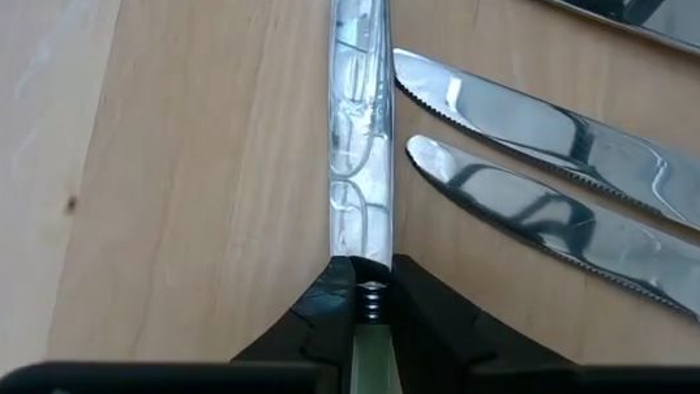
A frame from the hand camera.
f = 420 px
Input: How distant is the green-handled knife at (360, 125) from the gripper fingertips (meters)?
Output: About 0.040 meters.
